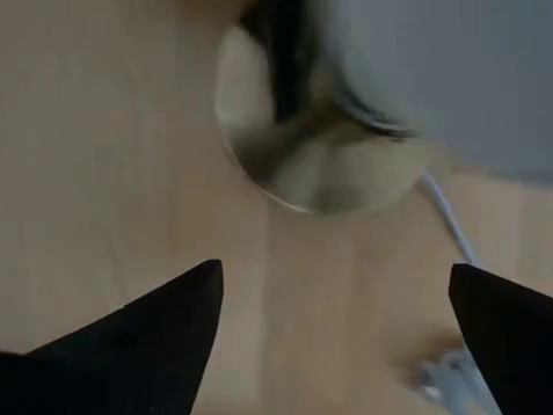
<question>how far is it pixel (225, 219) to pixel (151, 19)
[a] 6.0cm
[b] 13.1cm
[c] 8.9cm</question>
<answer>c</answer>
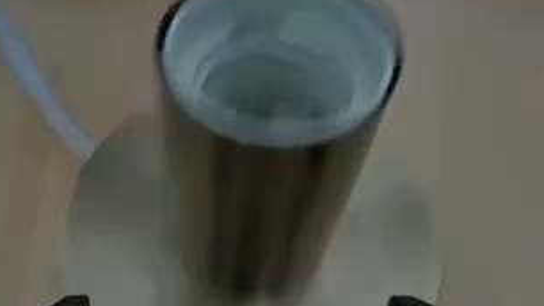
<question>how far is it pixel (530, 285) to pixel (537, 166)
[a] 2.8cm
[b] 1.7cm
[c] 8.0cm
[d] 4.7cm</question>
<answer>d</answer>
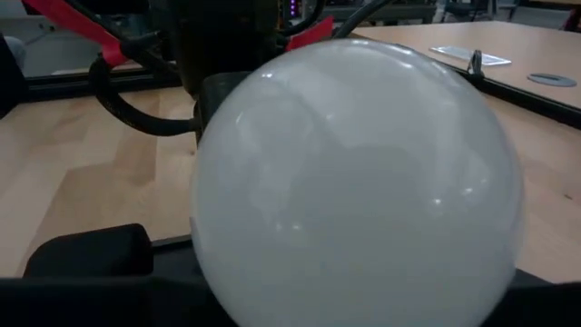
<question>how far is it pixel (326, 50) to pixel (54, 189)
[a] 20.2cm
[b] 32.5cm</question>
<answer>b</answer>
